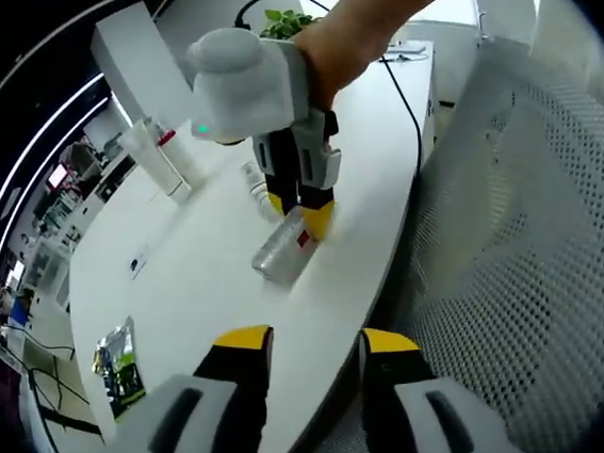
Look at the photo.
the red-capped bottle at [175, 147] vs point [244, 226] depth delta: 56 mm
